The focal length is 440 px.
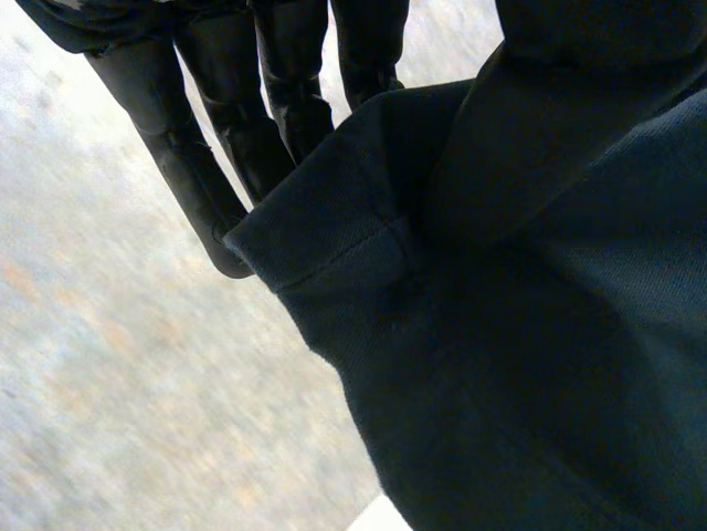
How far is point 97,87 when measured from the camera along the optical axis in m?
0.637

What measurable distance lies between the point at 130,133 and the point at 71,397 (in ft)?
1.263

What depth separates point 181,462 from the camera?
23.96 inches

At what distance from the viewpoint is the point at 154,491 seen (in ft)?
1.955

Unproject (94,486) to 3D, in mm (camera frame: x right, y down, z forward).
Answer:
(-351, 292, 579)

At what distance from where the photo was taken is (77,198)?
0.614 metres

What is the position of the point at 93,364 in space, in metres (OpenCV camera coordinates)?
(-0.361, 0.132, 0.595)

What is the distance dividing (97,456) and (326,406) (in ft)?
1.049

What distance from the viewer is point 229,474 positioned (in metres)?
0.622

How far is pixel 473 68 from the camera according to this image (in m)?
0.804

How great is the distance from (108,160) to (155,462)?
1.435ft

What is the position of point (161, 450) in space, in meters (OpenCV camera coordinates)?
(-0.270, 0.255, 0.604)

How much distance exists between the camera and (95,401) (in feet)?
1.938

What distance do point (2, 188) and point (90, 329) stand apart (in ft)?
0.743

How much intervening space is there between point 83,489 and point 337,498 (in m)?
0.351

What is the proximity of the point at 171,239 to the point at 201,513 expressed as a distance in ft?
1.294

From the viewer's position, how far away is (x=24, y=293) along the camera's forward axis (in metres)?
0.585

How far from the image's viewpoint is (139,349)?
0.612m
